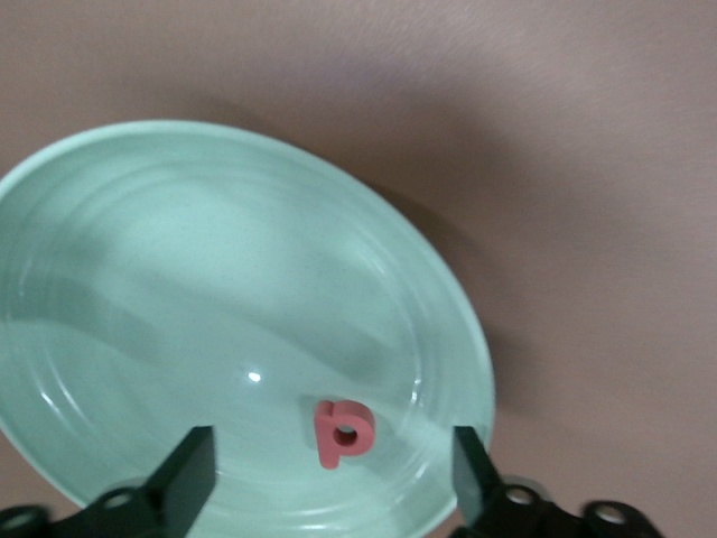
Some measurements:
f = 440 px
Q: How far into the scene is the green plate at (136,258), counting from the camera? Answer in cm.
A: About 15.6cm.
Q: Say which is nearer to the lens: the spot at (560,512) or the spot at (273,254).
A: The spot at (560,512).
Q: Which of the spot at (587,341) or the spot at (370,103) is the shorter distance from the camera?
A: The spot at (370,103).
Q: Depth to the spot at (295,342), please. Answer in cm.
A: About 16.8cm.
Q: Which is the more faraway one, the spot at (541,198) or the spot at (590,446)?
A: The spot at (590,446).
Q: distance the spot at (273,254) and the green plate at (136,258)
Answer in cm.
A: About 5.1cm.
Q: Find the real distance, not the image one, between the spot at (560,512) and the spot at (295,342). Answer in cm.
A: About 10.2cm.
